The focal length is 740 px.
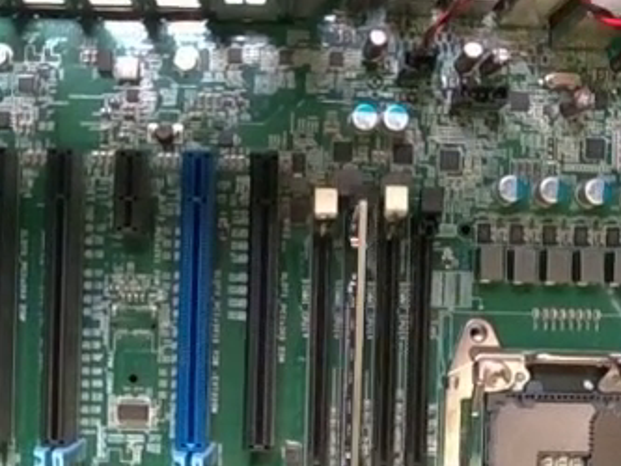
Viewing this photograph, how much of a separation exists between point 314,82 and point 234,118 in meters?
0.03

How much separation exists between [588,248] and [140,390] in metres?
0.15

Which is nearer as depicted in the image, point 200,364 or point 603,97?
point 200,364

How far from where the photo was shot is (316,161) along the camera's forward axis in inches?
9.18

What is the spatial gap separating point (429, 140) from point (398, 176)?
0.052 ft

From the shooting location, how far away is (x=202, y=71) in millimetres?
234

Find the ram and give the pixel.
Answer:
(360,355)

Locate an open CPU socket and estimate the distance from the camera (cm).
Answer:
(565, 465), 22.8 cm

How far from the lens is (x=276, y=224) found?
0.23 metres

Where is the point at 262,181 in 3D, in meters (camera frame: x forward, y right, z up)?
(0.224, -0.015, 0.015)

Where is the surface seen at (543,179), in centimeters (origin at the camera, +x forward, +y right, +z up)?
(22.8, 7.1, 1.6)

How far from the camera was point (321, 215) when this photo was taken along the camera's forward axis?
0.21 meters

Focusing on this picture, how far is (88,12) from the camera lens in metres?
0.23

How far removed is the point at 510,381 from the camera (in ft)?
0.74

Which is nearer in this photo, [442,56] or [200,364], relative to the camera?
[200,364]

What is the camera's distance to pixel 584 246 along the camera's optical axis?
233mm

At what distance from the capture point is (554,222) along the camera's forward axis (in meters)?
0.23
